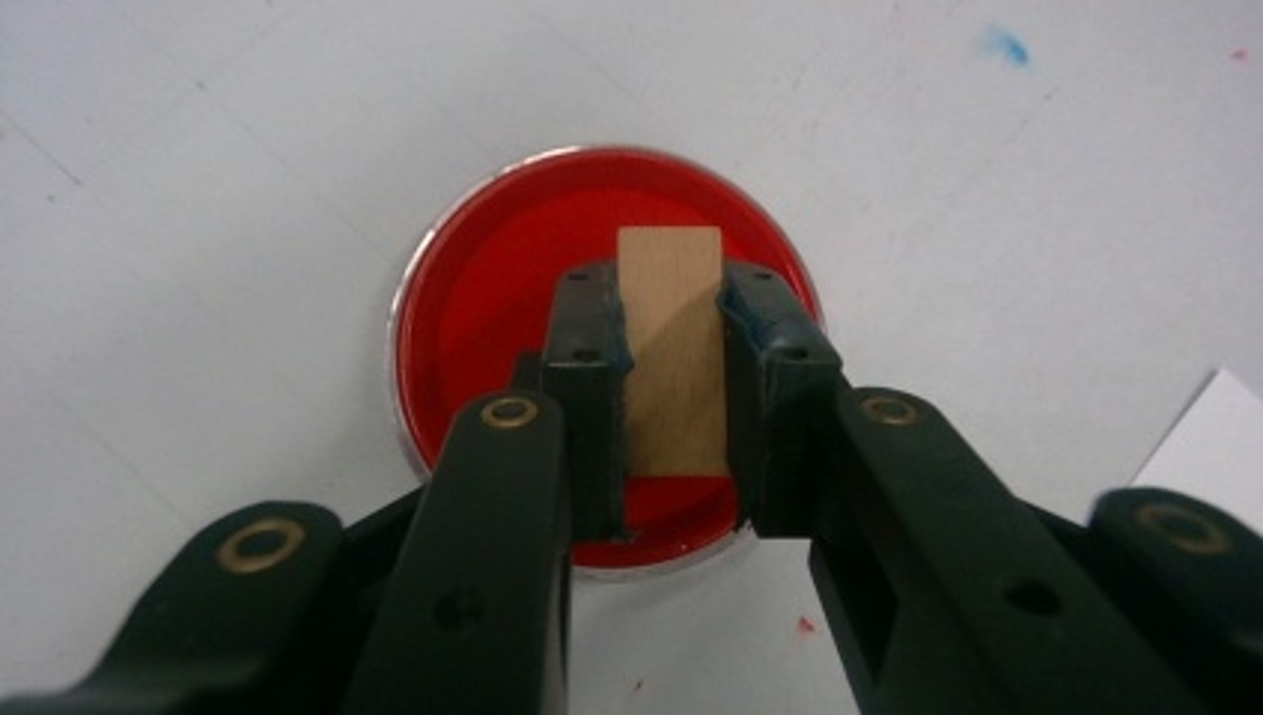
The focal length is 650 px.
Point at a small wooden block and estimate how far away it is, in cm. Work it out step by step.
Location: (668, 257)
Edge pixels: (669, 226), (676, 473)
Size in the image = sqrt((676 - 669)^2 + (473 - 226)^2) = 247 px
Actual size ≈ 3.8 cm
Depth = focal length * actual size / size in the image = 650 * 3.8 / 247 = 10.0 cm
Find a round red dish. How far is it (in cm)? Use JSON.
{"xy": [537, 224], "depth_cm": 11.9}
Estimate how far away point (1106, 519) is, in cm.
6.4
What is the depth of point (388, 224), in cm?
12.9
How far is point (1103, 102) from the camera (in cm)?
15.1
